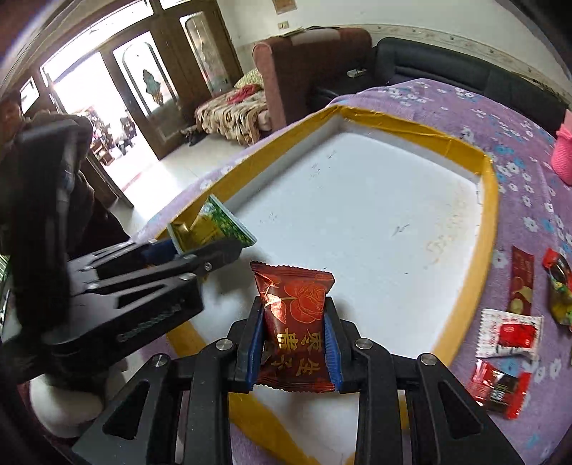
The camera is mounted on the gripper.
How far off is the surface at [292, 388] from whoever took this picture?
~86mm

Which is nearest the camera out of the surface at [196, 401] and the surface at [236, 110]?
the surface at [196, 401]

How far do you reckon the surface at [196, 401] is from the surface at [395, 175]?
~243mm

How much distance separates the camera from the surface at [267, 282]?
~107mm

